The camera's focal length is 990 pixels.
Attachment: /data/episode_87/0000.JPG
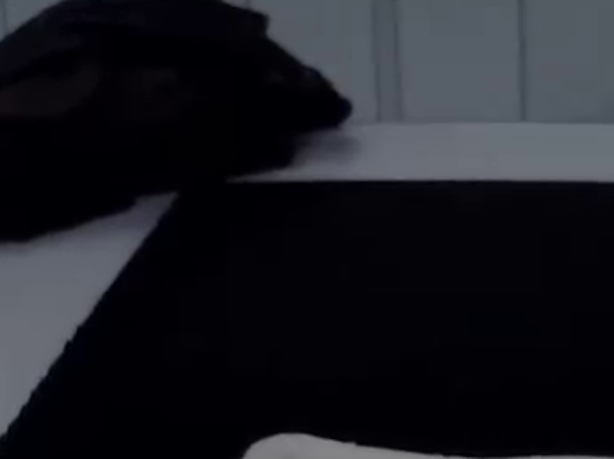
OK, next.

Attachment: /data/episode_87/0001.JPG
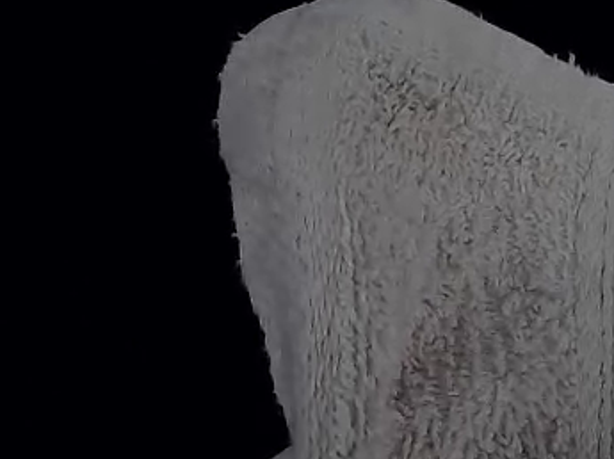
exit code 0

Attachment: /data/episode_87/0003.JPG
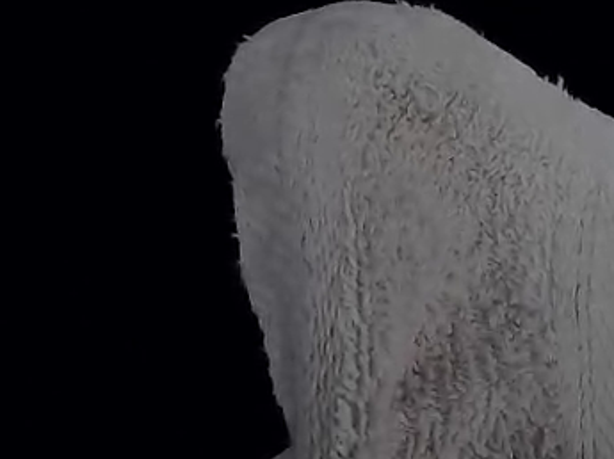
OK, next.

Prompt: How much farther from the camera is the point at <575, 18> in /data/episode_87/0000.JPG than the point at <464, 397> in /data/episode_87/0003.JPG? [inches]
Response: 125.6 inches.

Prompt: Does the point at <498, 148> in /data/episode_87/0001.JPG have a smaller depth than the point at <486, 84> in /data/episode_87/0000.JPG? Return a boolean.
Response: True

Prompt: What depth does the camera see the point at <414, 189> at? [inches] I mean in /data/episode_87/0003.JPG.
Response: 5.8 inches.

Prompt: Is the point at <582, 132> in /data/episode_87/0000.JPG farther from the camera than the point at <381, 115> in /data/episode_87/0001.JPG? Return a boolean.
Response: True

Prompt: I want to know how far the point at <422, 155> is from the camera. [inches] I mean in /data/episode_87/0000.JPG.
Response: 39.8 inches.

